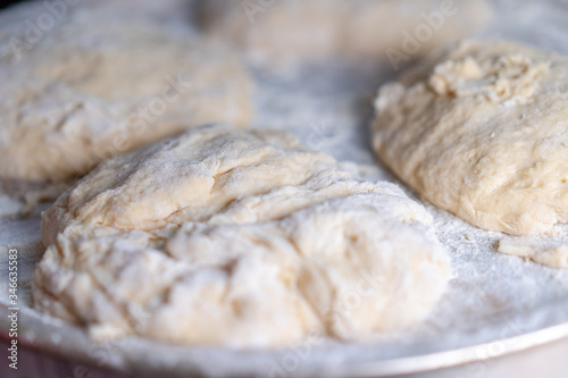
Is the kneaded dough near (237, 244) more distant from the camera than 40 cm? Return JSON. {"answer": false}
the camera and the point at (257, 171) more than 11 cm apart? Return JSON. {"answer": true}
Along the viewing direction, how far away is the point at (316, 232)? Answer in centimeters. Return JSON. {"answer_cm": 22.8}
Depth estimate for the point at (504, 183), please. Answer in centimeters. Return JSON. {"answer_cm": 26.7}
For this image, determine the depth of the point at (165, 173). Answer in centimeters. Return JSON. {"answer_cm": 25.9}
